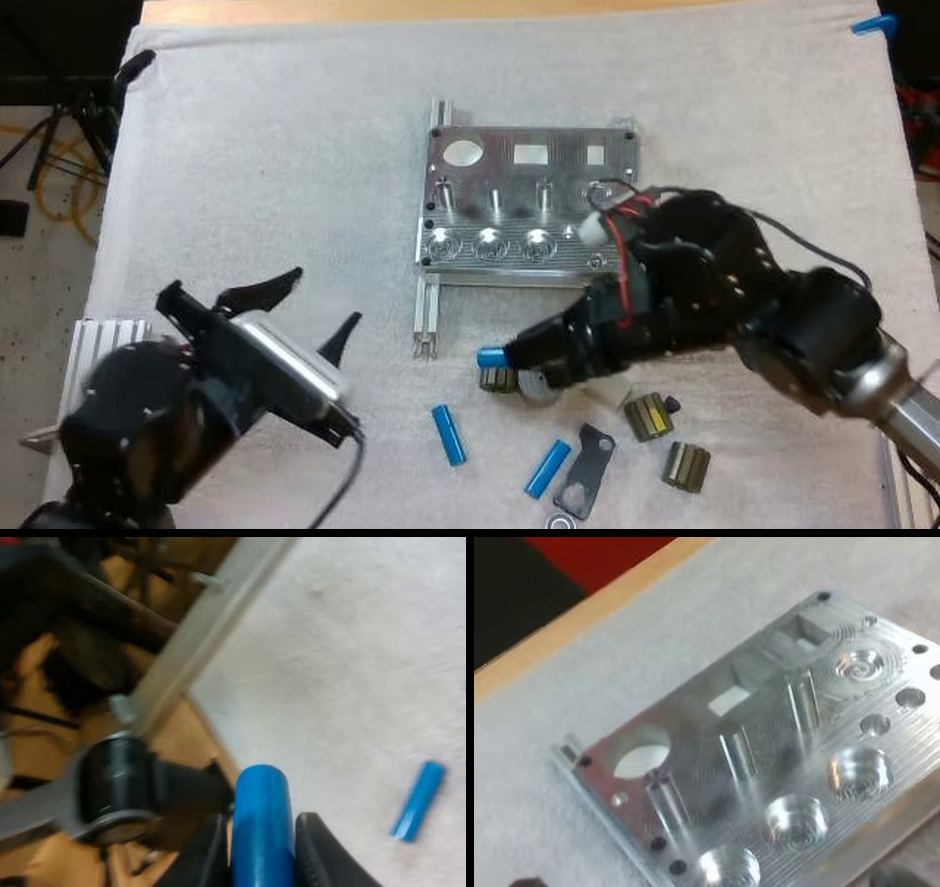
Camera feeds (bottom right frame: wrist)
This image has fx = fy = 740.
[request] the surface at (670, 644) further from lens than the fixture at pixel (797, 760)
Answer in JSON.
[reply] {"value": true}
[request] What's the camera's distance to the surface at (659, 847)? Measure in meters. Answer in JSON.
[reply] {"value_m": 0.439}
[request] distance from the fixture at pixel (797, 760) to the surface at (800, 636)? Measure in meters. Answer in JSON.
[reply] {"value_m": 0.117}
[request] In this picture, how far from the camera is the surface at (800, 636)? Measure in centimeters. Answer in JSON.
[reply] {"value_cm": 54.0}
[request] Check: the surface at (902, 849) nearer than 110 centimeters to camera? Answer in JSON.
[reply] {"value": true}
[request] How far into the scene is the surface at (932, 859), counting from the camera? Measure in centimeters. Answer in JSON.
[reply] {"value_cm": 45.6}
